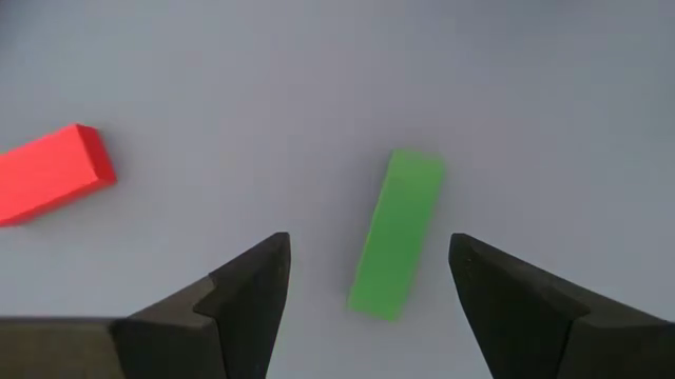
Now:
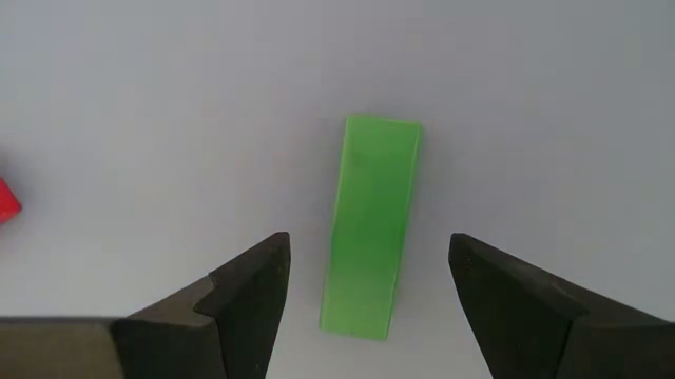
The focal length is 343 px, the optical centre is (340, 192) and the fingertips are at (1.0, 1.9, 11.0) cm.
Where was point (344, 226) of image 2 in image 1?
[379, 225]
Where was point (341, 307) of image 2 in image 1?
[367, 288]
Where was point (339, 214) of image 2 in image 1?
[376, 216]
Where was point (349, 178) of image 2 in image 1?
[387, 193]
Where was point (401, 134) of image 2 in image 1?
[429, 168]
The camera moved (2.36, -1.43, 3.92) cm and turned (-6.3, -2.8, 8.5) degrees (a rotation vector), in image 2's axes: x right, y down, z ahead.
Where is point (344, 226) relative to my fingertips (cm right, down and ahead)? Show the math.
Match in image 1: (379, 225)
Lens distortion: small
Without the rotation = (379, 225) rotated by (6.3, 2.8, -8.5) degrees = (398, 180)
Disparity in x = 398 − 344 = 54 px
Pixels from centre = 398 − 340 = 58 px
Depth = (focal length × move right − pixels from centre × move ahead) ÷ disparity = (343 × 2.36 − 58 × 3.92) ÷ 54 = (809.48 − 227.36) ÷ 54 = 582.12 ÷ 54 = 10.8 cm
Right of the camera = (x − centre x) × depth ÷ focal length = (344 − 340) × 10.8 ÷ 343 = 0.1 cm
Down from the camera = (y − centre y) × depth ÷ focal length = (226 − 192) × 10.8 ÷ 343 = 1.1 cm
Offset = (right, down, depth) − fingertips = (0.1, 1.1, 10.8) − (1.0, 1.9, 11.0) = (-0.9, -0.8, -0.2) cm
Between the fingers? yes
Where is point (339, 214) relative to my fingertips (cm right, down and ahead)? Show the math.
Match in image 1: (376, 216)
Lens distortion: small
Without the rotation = (376, 216) rotated by (6.3, 2.8, -8.5) degrees = (393, 172)
Disparity in x = 393 − 339 = 54 px
Pixels from centre = 393 − 340 = 53 px
Depth = (focal length × move right − pixels from centre × move ahead) ÷ disparity = (343 × 2.36 − 53 × 3.92) ÷ 54 = (809.48 − 207.76) ÷ 54 = 601.72 ÷ 54 = 11.1 cm
Right of the camera = (x − centre x) × depth ÷ focal length = (339 − 340) × 11.1 ÷ 343 = 0.0 cm
Down from the camera = (y − centre y) × depth ÷ focal length = (214 − 192) × 11.1 ÷ 343 = 0.7 cm
Offset = (right, down, depth) − fingertips = (0.0, 0.7, 11.1) − (1.0, 1.9, 11.0) = (-1.0, -1.2, 0.1) cm
Between the fingers? maybe
